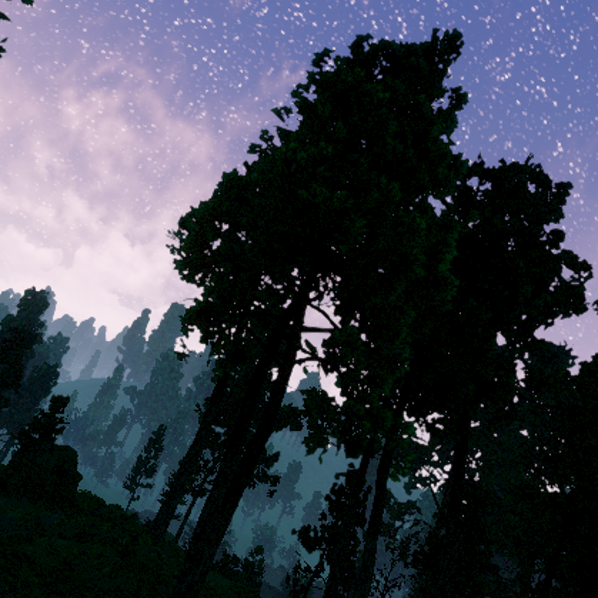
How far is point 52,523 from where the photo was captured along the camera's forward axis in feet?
81.7

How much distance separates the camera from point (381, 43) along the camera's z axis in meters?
17.6

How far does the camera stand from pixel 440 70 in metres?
22.3

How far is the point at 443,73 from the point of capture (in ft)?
71.9

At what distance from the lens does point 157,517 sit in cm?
2578

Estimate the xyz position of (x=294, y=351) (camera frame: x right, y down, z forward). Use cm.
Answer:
(-17, 155, 1437)

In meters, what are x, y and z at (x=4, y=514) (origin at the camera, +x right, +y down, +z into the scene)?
(-16.97, 12.21, 26.79)

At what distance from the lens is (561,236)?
38.7 metres

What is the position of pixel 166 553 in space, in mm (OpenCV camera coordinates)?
(-7021, 13135, 24847)

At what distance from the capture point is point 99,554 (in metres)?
20.7

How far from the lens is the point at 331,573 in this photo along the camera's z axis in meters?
30.5

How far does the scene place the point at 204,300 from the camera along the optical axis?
15910 millimetres
